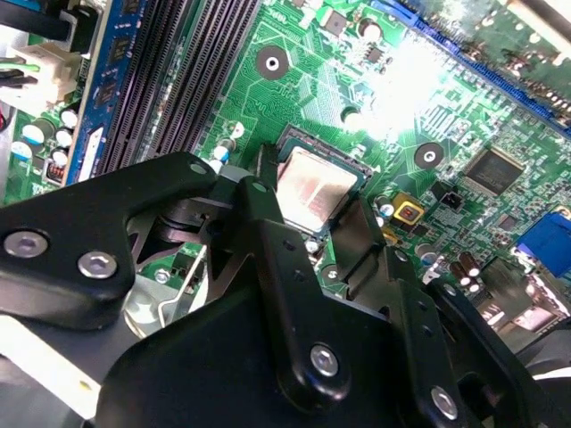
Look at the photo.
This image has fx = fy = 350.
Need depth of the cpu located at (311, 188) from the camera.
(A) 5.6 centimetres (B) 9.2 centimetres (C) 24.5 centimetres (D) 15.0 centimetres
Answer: D
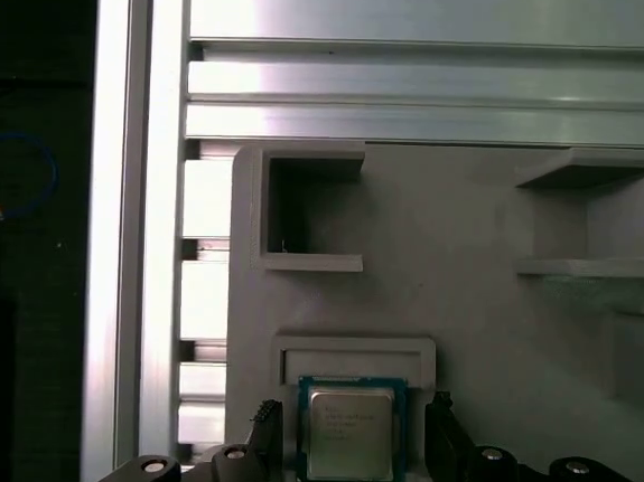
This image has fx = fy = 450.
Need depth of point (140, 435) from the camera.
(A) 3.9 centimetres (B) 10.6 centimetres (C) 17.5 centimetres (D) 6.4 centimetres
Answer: C
